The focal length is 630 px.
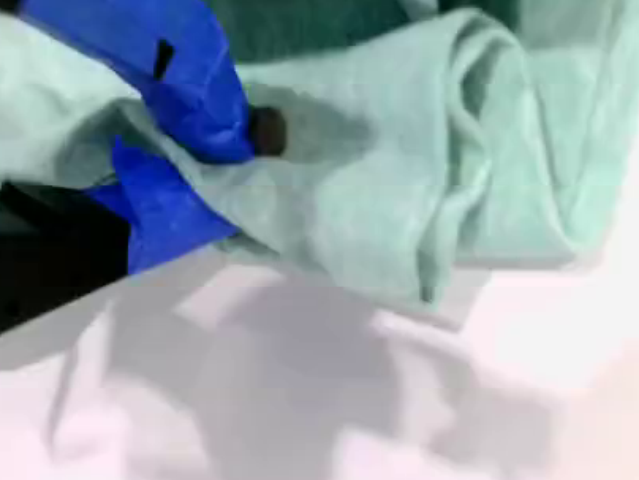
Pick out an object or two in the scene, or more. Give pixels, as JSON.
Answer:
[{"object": "cloth", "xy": [427, 62]}]

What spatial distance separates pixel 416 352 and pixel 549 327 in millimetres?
20

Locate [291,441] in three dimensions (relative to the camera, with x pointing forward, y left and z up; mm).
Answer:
(107, 5, -35)

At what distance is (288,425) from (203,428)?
2.1cm

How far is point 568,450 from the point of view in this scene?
8.2cm

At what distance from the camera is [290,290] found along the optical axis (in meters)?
0.108

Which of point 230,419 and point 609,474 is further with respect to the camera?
point 230,419

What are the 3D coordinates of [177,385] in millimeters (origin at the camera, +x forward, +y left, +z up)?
(124, 29, -29)

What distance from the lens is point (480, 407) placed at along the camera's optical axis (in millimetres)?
89

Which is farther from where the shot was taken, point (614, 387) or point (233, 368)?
point (233, 368)

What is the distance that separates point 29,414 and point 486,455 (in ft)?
0.391

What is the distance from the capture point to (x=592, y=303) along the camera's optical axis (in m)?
0.081

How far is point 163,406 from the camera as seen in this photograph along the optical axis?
0.414 feet

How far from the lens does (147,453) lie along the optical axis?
0.129 metres

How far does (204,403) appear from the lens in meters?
0.119

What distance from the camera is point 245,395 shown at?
4.46 inches

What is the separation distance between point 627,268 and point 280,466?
2.53 inches

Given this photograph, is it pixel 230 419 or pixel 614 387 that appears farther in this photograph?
pixel 230 419
